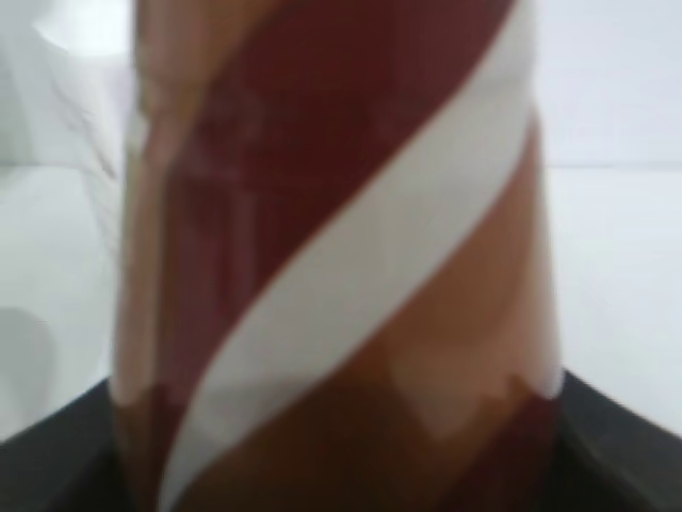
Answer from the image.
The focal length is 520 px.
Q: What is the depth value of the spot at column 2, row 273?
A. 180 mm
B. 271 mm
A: B.
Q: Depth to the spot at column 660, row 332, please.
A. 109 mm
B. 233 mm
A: B.
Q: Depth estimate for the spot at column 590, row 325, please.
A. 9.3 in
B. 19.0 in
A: A.
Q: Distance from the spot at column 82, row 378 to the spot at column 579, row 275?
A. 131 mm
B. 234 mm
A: B.
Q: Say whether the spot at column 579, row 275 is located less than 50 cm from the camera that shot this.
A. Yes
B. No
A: A.
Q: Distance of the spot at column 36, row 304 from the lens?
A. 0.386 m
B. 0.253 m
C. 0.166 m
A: B.
